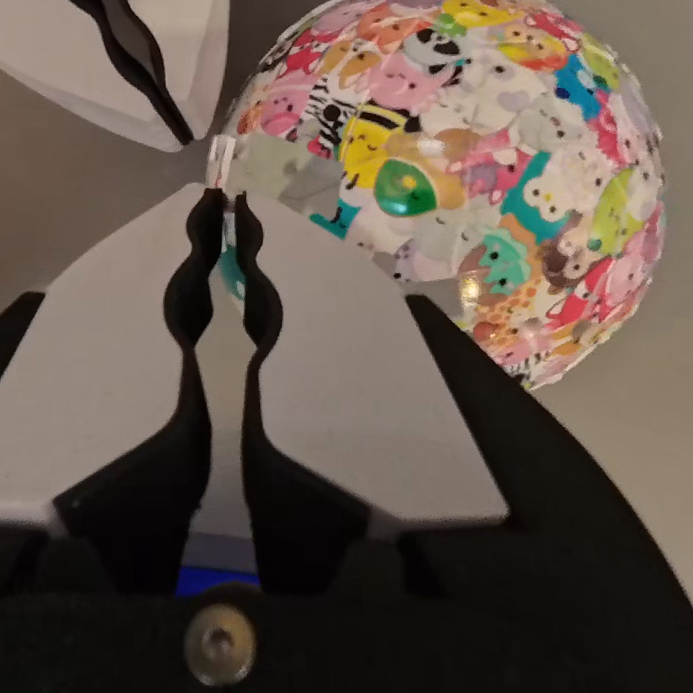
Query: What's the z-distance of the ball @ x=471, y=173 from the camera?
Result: I'd say 12.0 centimeters.
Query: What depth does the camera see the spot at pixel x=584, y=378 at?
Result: It's 33.1 centimeters away.
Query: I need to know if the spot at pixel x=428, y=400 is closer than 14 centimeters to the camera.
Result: yes
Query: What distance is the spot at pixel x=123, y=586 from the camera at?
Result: About 33.2 centimeters from the camera.
